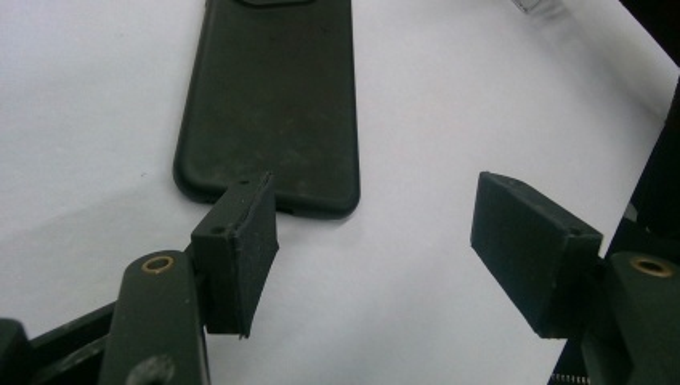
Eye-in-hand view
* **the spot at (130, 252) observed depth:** 5 inches
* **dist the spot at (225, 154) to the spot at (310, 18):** 4 inches
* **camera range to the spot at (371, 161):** 7 inches
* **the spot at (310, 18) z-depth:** 7 inches
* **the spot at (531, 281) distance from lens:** 3 inches
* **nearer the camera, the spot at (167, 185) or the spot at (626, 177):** The spot at (167, 185)
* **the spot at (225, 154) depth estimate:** 5 inches
